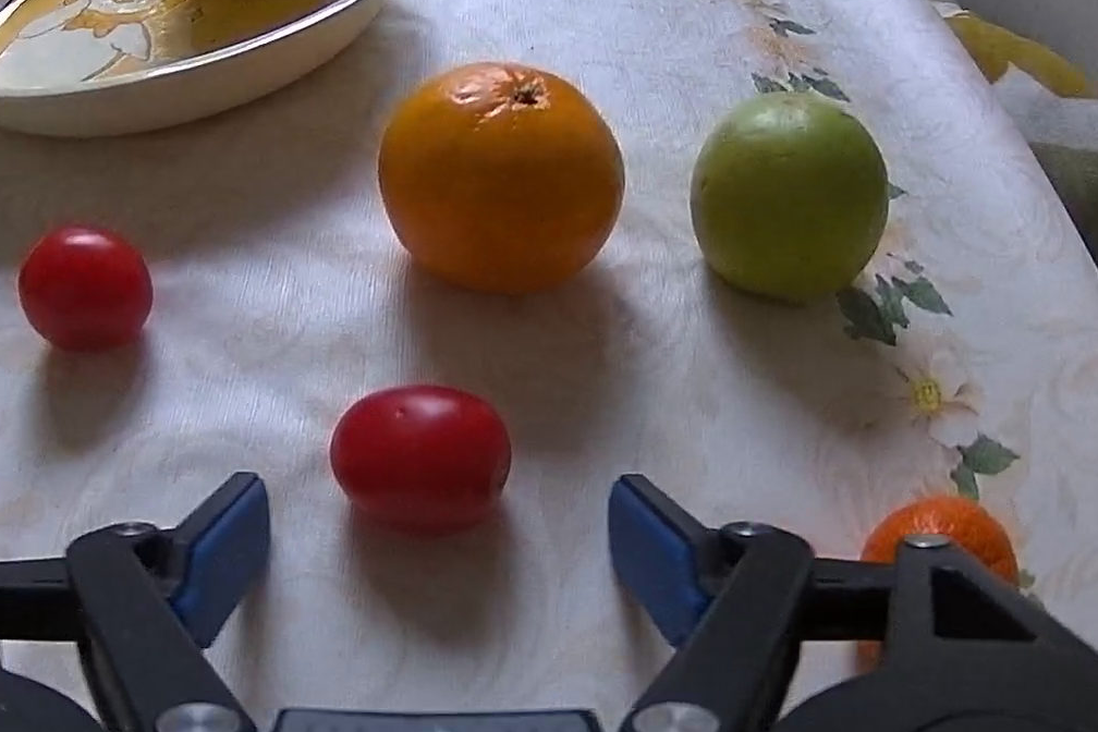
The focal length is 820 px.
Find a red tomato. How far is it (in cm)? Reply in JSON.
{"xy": [421, 459], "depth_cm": 14.2}
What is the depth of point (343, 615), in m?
0.145
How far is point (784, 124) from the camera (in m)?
0.177
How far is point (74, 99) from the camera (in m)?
0.205
